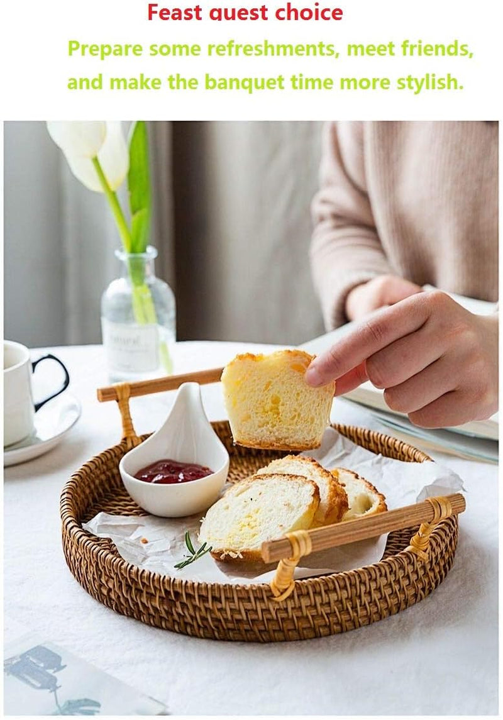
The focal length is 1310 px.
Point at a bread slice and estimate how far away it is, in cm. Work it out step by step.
Position in the image: (258, 514)
Opposite edges: (200, 541), (316, 485)
Size in pixels = √((316 − 200)² + (541 − 485)²) = 129 px
True size ≈ 8.8 cm
Depth = focal length × true size ÷ size in pixels = 1310 × 8.8 ÷ 129 = 89.4 cm
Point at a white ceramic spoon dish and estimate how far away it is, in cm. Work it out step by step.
Position in the image: (180, 448)
Opposite edges: (160, 515), (199, 387)
Size in pixels = √((199 − 160)² + (515 − 387)²) = 134 px
True size ≈ 10.3 cm
Depth = focal length × true size ÷ size in pixels = 1310 × 10.3 ÷ 134 = 100.7 cm
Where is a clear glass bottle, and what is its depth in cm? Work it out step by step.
Position in the image: (138, 321)
Opposite edges: (138, 253), (139, 379)
Size in pixels = √((139 − 138)² + (379 − 253)²) = 126 px
True size ≈ 11.9 cm
Depth = focal length × true size ÷ size in pixels = 1310 × 11.9 ÷ 126 = 123.7 cm
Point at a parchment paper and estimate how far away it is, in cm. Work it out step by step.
Position in the image: (315, 563)
Opposite edges: (125, 557), (459, 480)
Size in pixels = √((459 − 125)² + (557 − 480)²) = 343 px
True size ≈ 24.6 cm
Depth = focal length × true size ÷ size in pixels = 1310 × 24.6 ÷ 343 = 94.0 cm
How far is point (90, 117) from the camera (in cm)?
114.9
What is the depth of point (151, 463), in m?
1.00
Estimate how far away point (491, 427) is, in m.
1.06
